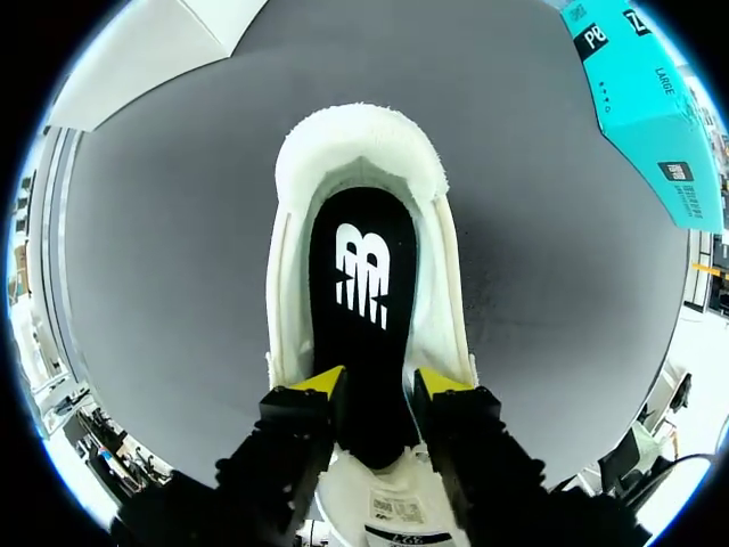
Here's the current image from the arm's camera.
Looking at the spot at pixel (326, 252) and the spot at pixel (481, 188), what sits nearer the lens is the spot at pixel (326, 252).
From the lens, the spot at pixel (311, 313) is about 12.8 centimetres away.
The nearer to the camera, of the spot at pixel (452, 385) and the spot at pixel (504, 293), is the spot at pixel (452, 385).
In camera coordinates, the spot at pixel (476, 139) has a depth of 15.2 centimetres.
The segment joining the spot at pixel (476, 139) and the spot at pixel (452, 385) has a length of 17.2 centimetres.
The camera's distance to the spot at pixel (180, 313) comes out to 16.9 centimetres.
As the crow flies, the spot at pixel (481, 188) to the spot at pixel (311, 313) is 14.8 centimetres.
